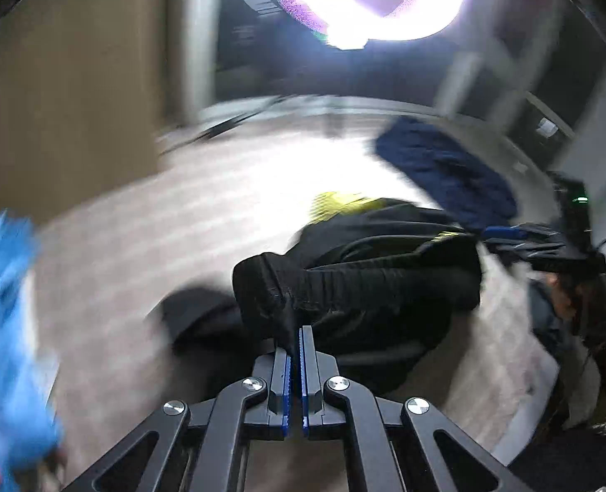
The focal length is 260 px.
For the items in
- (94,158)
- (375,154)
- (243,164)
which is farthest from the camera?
(375,154)

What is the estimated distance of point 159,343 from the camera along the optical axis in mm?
189

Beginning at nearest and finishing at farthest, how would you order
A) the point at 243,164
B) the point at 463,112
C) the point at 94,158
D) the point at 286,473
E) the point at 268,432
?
the point at 268,432 < the point at 286,473 < the point at 94,158 < the point at 243,164 < the point at 463,112

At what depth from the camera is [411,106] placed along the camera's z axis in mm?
675

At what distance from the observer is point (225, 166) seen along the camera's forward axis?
0.34m

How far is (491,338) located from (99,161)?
56.3cm

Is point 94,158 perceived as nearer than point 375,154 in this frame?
Yes

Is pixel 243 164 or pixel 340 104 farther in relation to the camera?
pixel 340 104

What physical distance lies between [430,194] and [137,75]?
0.46 metres

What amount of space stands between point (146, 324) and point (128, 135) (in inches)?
9.04

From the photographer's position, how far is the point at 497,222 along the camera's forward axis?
36.2 centimetres

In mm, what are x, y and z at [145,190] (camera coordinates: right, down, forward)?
(-206, -77, 286)

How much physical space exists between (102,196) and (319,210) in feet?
0.98

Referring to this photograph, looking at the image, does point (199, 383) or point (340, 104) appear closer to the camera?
point (199, 383)

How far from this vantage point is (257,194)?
31.4 centimetres

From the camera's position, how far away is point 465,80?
61.6 centimetres

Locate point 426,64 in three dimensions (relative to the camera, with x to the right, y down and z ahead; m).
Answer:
(0.375, -0.559, 0.563)

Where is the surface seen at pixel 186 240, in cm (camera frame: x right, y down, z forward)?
(-12.5, -0.7, 25.6)

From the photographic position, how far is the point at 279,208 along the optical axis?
1.013 feet

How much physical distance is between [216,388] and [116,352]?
0.335 ft

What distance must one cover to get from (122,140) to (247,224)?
0.20 m

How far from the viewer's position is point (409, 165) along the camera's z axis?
41.4cm

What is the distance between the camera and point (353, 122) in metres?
0.51
